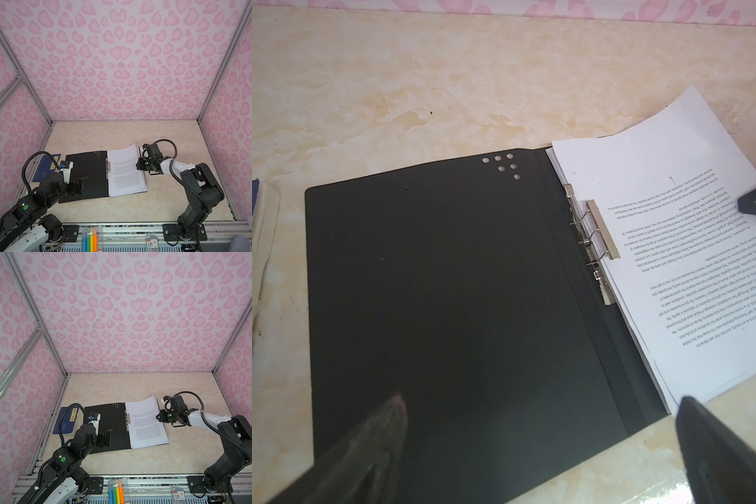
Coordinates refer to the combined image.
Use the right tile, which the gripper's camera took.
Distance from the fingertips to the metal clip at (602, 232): 22.3 cm.
